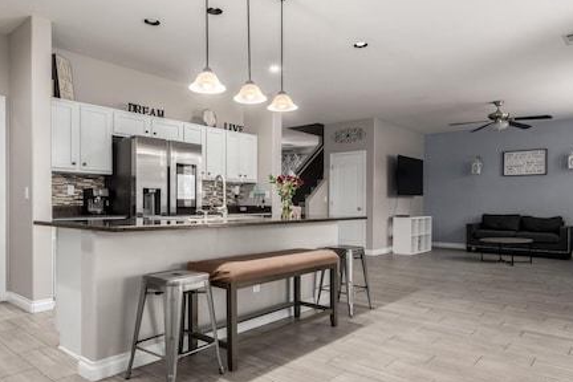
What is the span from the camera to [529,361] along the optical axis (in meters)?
2.96

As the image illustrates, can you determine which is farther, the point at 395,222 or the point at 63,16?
the point at 395,222

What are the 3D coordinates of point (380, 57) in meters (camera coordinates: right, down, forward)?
(1.10, -1.58, 5.13)

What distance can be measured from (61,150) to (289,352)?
10.8 ft

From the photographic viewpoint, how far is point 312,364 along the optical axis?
2840 mm

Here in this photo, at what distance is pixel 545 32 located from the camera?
173 inches

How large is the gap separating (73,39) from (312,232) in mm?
3262

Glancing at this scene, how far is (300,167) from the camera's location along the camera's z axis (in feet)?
35.3

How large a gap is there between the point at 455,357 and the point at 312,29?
10.6 feet

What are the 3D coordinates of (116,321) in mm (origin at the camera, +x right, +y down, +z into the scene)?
(-1089, 834, 2631)

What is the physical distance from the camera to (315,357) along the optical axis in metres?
2.96

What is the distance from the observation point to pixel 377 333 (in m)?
3.53

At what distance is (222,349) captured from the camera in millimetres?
3075

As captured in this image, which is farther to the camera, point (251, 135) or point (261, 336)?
point (251, 135)

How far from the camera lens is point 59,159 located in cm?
449

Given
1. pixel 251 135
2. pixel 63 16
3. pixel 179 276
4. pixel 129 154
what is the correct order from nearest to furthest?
pixel 179 276
pixel 63 16
pixel 129 154
pixel 251 135

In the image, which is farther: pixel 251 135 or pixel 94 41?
pixel 251 135

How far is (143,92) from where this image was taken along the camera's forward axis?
18.6 feet

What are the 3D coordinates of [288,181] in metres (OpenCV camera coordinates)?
(0.01, -0.09, 4.03)

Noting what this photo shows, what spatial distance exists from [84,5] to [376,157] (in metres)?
6.26

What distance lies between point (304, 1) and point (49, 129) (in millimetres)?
2745

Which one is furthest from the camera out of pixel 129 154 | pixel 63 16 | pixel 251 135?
pixel 251 135

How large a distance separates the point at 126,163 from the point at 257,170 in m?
2.47
